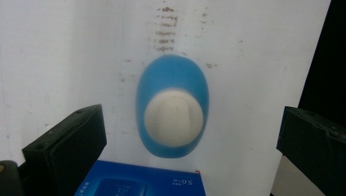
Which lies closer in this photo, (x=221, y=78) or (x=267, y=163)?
(x=221, y=78)

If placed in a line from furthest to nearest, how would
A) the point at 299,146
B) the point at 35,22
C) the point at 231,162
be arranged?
the point at 231,162 → the point at 35,22 → the point at 299,146

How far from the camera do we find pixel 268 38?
0.271 m

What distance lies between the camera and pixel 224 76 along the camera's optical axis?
0.925 ft

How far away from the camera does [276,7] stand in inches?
10.31

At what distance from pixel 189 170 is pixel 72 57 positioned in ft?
0.884

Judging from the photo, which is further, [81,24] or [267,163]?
[267,163]

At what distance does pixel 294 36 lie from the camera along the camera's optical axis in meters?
0.272

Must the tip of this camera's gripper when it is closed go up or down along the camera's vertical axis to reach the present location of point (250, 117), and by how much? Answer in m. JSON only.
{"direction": "down", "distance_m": 0.026}

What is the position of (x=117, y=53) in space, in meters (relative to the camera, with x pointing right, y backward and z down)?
(-0.084, -0.270, -0.068)

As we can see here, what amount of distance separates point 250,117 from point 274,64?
0.307ft

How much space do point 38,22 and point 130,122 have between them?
0.661ft

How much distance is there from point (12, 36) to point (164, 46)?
0.225 m

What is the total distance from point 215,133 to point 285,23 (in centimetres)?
20.2

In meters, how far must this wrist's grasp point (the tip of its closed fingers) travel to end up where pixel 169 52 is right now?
0.177

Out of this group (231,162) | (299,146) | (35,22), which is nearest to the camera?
(299,146)

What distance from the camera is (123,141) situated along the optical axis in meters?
0.301

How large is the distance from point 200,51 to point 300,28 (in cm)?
15.6

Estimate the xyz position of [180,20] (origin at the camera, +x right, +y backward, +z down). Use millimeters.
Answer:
(11, -262, -115)

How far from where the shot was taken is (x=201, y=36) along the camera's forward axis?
268 mm

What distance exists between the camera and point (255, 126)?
30.2 centimetres

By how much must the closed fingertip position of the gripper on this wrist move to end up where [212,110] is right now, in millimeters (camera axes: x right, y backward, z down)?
(56, -180, 13)

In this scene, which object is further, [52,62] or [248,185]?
[248,185]

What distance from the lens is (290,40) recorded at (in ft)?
0.895

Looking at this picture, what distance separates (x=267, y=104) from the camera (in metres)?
0.294

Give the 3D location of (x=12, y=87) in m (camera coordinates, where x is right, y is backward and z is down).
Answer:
(-0.253, -0.276, -0.018)

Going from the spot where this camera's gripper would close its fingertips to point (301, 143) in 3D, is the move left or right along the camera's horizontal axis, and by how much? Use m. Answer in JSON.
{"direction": "right", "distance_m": 0.047}
